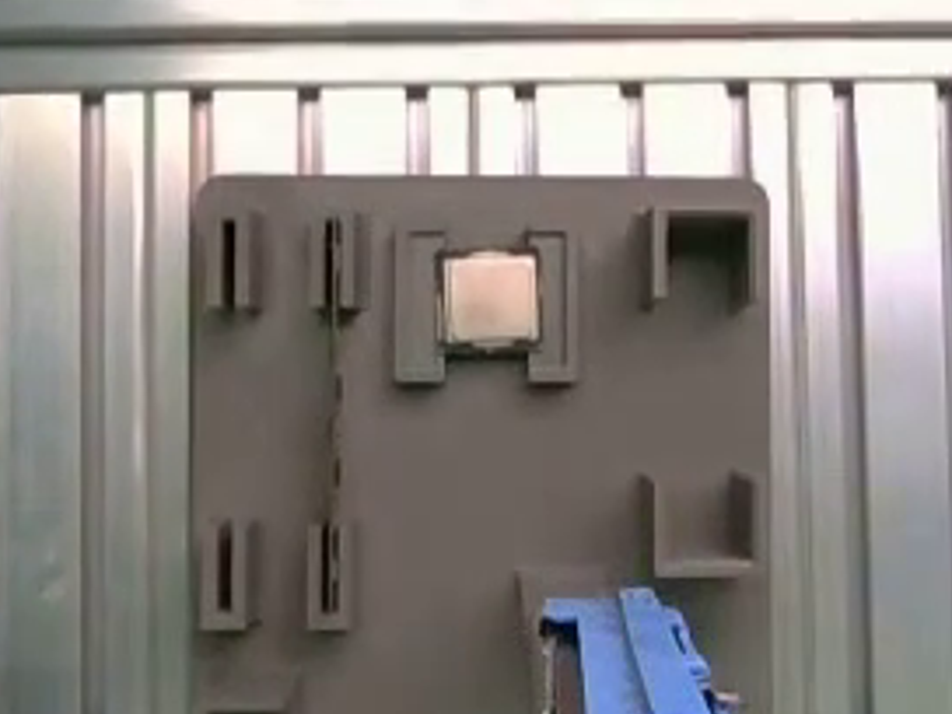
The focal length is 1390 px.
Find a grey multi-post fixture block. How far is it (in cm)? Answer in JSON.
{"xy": [481, 397], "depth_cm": 49.6}
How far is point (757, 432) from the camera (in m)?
0.503
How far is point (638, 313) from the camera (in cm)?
50.3
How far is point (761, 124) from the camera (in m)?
0.519
